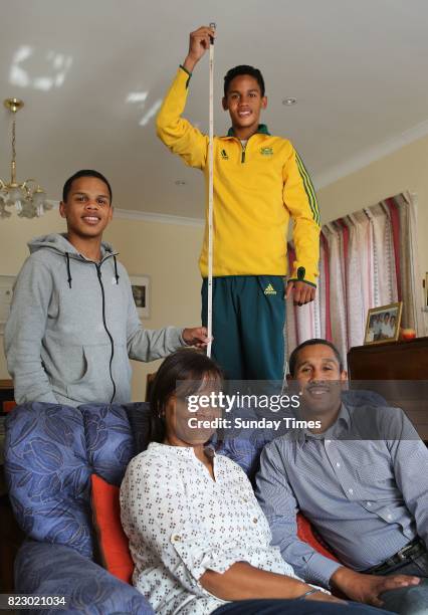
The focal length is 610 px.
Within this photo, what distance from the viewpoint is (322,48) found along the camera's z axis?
355 centimetres

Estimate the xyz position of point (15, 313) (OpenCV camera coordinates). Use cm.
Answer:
(-63, 2, 195)

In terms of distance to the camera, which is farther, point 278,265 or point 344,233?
point 344,233

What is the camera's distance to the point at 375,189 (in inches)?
197

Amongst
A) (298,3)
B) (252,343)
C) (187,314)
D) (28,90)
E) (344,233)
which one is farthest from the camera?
(187,314)

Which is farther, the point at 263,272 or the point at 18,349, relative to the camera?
the point at 263,272

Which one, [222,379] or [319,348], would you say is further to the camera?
[319,348]

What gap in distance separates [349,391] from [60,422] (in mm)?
983

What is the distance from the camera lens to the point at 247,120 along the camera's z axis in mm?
2631

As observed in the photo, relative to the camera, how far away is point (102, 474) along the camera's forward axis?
5.51 ft

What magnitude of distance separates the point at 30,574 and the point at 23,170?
15.0 feet

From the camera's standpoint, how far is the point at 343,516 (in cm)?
177

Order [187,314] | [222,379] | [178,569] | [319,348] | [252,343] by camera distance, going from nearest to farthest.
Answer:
[178,569] < [222,379] < [319,348] < [252,343] < [187,314]

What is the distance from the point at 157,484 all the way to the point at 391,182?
3977 millimetres

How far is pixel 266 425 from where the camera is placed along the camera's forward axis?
81.1 inches

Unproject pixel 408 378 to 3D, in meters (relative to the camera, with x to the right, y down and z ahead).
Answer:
(1.14, 0.42, 3.59)

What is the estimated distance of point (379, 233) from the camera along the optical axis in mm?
4828

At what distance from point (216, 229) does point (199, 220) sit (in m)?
4.22

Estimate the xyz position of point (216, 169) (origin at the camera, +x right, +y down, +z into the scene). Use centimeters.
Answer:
(1, -61, 269)

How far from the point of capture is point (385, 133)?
15.3 feet

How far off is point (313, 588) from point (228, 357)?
1.21 meters

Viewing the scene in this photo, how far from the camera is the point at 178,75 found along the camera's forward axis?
252 cm

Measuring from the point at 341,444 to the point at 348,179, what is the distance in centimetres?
387
